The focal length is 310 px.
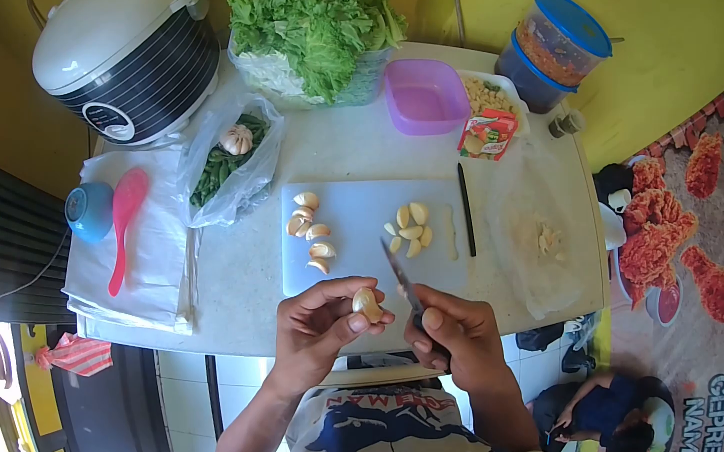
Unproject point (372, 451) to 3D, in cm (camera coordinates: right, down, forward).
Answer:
(1.4, 20.5, 22.5)

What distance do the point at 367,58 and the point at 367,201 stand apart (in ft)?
0.603

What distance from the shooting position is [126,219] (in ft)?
1.128

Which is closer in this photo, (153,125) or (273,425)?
(273,425)

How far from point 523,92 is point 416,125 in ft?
0.761

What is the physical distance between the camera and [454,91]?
42.4cm

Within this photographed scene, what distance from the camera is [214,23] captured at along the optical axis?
1.166 feet

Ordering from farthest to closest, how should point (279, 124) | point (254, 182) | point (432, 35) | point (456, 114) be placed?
point (432, 35) → point (456, 114) → point (279, 124) → point (254, 182)

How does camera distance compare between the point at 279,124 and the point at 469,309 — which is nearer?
the point at 469,309

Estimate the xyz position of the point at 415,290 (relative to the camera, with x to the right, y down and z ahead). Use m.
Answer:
(0.041, 0.049, 0.230)

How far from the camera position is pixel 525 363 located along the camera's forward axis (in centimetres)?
129.9

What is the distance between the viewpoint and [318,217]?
1.275 feet

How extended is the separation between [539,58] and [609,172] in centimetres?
113.6

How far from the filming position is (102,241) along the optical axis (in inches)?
13.77

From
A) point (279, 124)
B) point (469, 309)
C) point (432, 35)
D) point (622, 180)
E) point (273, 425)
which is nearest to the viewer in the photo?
point (469, 309)

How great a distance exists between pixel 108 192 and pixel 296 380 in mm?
409

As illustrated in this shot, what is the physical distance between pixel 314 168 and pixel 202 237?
18.1cm

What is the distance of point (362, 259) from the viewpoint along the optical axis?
381 millimetres

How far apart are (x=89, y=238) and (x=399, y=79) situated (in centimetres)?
56.4

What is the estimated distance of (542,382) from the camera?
1186 mm

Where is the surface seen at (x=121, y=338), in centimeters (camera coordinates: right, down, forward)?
(-35.2, 16.9, 32.8)

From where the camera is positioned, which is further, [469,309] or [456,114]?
[456,114]

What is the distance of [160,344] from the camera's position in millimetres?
337
